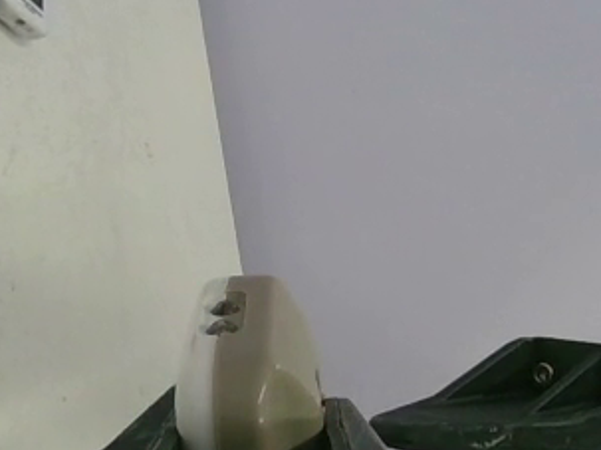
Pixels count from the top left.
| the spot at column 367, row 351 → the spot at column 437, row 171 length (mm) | 204 |
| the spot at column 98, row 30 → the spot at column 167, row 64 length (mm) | 124 |
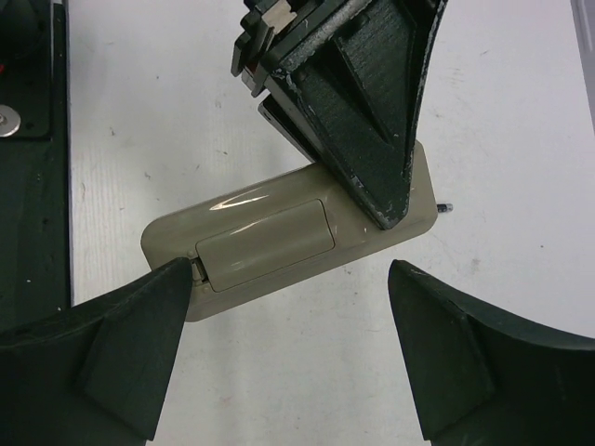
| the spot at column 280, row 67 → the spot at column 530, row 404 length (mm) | 108 |
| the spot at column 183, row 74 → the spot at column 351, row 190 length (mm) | 299 |
